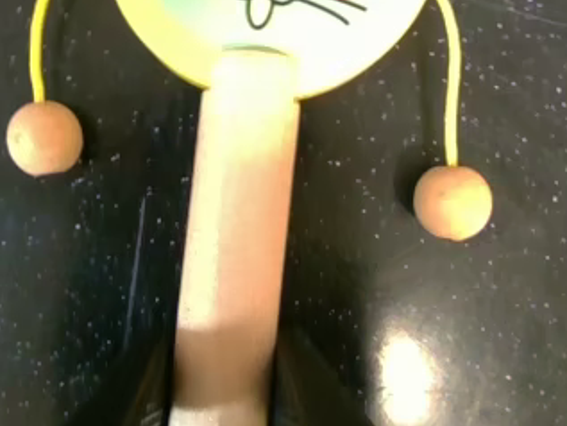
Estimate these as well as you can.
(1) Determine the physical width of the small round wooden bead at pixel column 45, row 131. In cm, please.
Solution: Around 1.1 centimetres, I'd say.
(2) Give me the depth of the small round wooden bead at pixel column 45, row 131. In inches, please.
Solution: It's roughly 3.5 inches from the lens.
